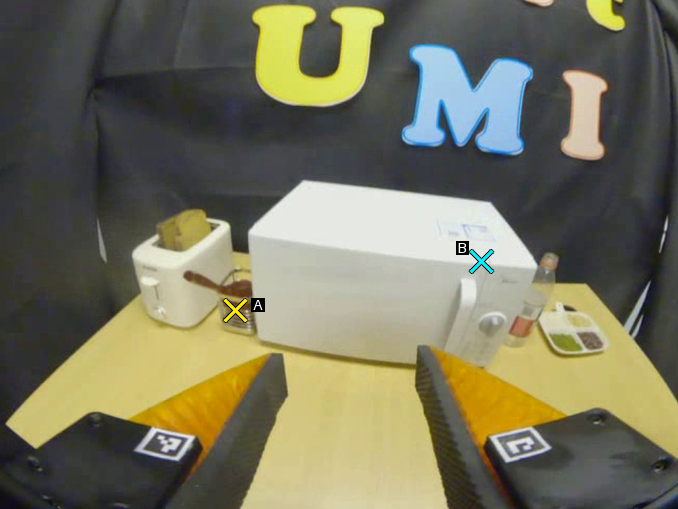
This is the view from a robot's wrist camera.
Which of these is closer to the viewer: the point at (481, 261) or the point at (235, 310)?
The point at (481, 261).
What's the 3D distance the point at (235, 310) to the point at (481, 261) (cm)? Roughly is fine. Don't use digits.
Forty-five centimetres.
